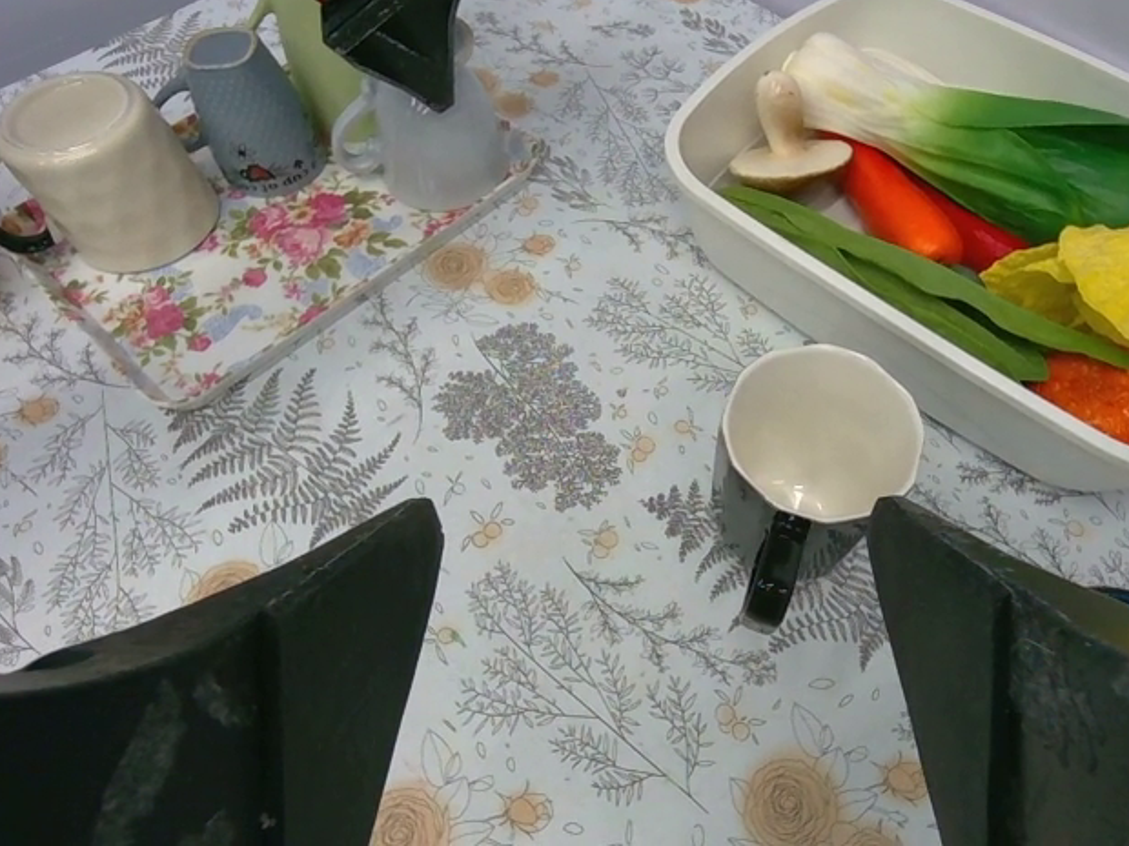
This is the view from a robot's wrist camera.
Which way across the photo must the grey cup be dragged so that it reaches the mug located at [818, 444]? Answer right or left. right
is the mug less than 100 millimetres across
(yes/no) yes
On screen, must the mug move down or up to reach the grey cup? up
